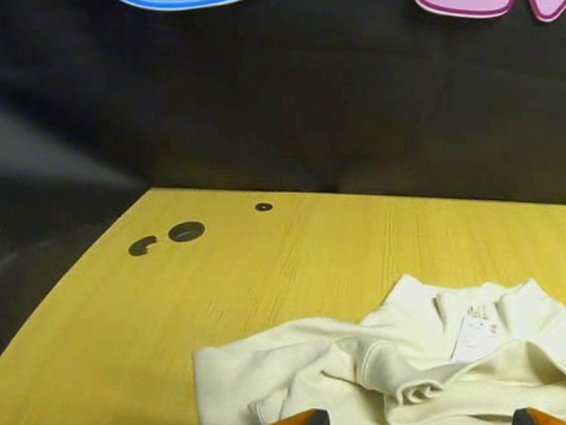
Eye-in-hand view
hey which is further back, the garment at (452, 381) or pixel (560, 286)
Between the garment at (452, 381) and pixel (560, 286), the one lying at greater depth is pixel (560, 286).
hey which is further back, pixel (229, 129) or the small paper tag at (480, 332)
Between pixel (229, 129) and the small paper tag at (480, 332), the one lying at greater depth is pixel (229, 129).
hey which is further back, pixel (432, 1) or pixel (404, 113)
Between pixel (432, 1) and pixel (404, 113), the one lying at greater depth is pixel (404, 113).
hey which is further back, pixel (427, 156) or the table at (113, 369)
Between pixel (427, 156) and the table at (113, 369), the one lying at greater depth is pixel (427, 156).
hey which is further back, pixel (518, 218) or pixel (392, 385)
Between pixel (518, 218) and pixel (392, 385), the one lying at greater depth is pixel (518, 218).
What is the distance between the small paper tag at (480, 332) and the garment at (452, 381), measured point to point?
Taking depth into account, the small paper tag at (480, 332) and the garment at (452, 381) are 11.9 cm apart.
